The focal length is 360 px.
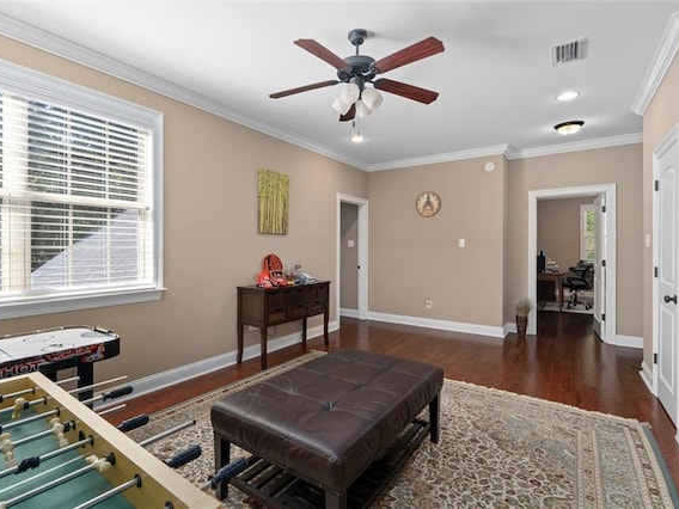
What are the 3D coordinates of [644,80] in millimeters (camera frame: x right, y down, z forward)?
(2554, -1457, 3099)

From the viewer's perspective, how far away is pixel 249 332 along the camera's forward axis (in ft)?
12.9

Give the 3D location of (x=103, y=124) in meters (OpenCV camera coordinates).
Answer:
(-1.83, -1.01, 2.72)

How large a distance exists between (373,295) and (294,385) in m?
4.29

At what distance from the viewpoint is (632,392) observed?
3190 millimetres

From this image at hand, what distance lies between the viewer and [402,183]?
5894 mm

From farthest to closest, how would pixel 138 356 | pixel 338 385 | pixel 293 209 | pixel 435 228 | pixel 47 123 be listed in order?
pixel 435 228 > pixel 293 209 > pixel 138 356 > pixel 47 123 > pixel 338 385

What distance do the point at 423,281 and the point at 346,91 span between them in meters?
3.92

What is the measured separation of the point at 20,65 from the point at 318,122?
8.38ft

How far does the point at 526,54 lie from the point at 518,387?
2.72 meters

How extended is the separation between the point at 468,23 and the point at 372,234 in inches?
160

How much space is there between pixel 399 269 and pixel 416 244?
50cm

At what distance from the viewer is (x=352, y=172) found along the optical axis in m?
5.78

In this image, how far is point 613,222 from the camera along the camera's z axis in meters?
4.76

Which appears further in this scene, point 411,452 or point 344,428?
point 411,452

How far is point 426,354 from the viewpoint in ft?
13.9

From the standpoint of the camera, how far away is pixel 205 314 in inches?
136

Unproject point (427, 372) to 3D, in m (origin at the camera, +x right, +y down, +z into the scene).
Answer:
(0.54, 0.73, 2.23)

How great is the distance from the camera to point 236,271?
12.4ft

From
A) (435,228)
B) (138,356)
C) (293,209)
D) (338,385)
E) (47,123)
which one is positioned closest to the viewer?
(338,385)

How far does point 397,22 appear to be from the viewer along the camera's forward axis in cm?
227

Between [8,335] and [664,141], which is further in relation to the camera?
[664,141]

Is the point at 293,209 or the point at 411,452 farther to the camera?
the point at 293,209
